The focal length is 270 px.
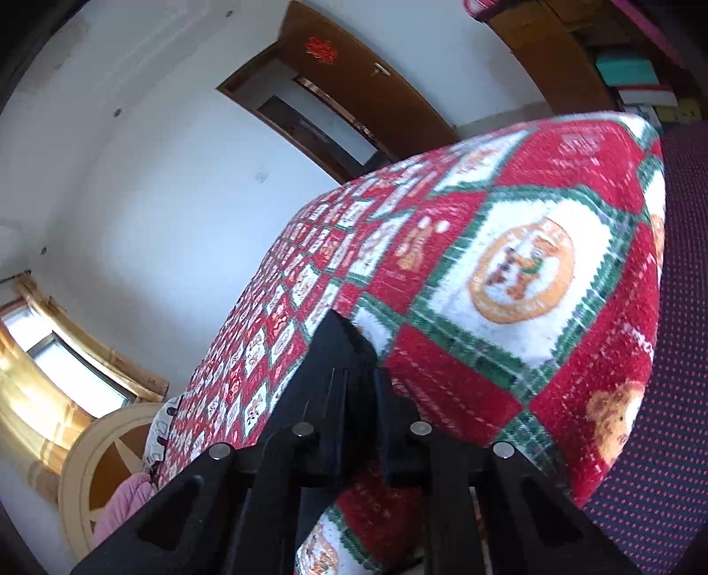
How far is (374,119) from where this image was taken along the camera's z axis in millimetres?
2334

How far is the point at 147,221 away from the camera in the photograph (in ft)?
6.094

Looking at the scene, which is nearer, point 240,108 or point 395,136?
point 240,108

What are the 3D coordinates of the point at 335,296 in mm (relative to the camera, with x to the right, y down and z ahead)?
(-26, -10, 330)

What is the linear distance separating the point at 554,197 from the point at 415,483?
0.126 metres

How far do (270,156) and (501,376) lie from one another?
8.643ft

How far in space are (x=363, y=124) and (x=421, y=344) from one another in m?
3.127

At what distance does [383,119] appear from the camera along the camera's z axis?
88.74 inches

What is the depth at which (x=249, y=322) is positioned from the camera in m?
0.782

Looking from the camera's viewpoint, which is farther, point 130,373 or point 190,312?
point 190,312

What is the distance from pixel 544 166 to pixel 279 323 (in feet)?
1.804

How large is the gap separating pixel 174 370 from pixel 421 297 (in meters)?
2.919

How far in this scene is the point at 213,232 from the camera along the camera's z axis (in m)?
2.150

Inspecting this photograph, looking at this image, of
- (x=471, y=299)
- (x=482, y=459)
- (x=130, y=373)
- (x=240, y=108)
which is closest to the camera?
(x=482, y=459)

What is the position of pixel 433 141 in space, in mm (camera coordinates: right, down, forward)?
(718, -1530, 2143)

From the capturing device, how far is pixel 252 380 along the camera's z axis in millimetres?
487

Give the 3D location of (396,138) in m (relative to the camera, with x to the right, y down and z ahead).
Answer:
(0.410, -1.740, 2.447)

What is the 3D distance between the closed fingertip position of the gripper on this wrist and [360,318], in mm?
88

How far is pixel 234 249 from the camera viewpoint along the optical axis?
7.407ft

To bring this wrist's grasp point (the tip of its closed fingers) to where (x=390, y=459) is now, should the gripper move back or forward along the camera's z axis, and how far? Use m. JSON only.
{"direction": "back", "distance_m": 0.063}

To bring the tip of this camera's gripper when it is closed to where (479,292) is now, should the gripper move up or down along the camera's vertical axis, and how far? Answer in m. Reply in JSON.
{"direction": "up", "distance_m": 0.042}

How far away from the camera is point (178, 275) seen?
82.71 inches

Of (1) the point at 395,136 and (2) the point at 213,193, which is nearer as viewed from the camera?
(2) the point at 213,193

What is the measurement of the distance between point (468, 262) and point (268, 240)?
2.461m

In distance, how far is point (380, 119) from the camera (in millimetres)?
2277

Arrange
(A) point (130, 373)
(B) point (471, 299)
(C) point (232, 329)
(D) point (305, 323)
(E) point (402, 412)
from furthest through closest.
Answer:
1. (A) point (130, 373)
2. (C) point (232, 329)
3. (D) point (305, 323)
4. (B) point (471, 299)
5. (E) point (402, 412)

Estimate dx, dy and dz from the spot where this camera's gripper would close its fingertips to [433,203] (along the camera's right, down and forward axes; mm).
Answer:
(59, -116, 66)
